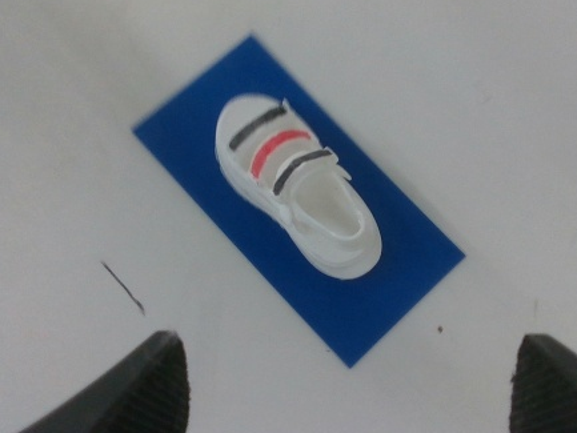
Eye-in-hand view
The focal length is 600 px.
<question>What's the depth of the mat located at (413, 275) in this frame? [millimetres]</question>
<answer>About 367 mm</answer>
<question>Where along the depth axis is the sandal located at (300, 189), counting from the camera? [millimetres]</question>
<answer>About 332 mm</answer>
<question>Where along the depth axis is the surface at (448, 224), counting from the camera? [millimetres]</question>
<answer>About 375 mm</answer>
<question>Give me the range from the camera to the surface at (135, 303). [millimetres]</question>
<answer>About 364 mm</answer>
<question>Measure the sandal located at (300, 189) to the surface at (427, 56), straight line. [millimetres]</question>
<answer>About 138 mm</answer>
